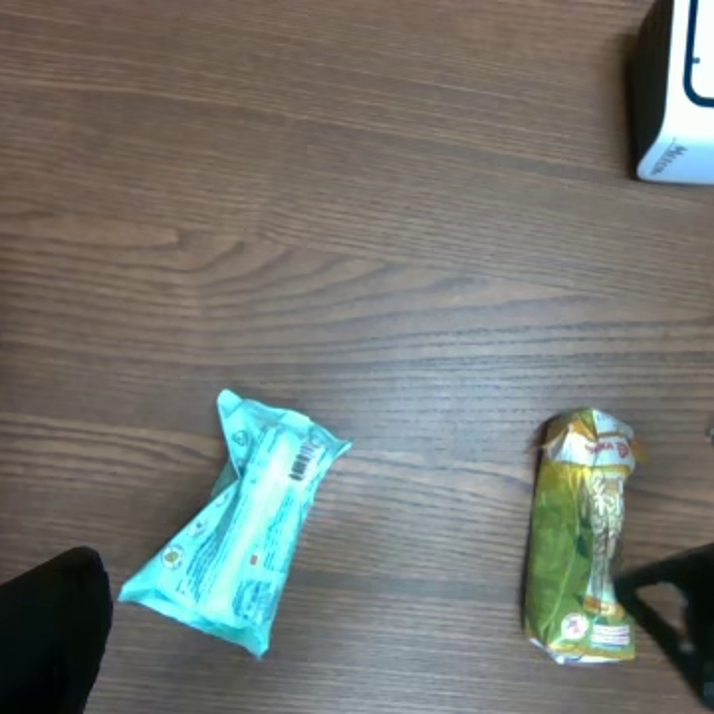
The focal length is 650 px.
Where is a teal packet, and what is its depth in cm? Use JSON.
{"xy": [211, 582], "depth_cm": 33.4}
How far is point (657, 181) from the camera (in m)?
0.461
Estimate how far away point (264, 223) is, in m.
0.409
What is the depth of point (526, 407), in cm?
41.5
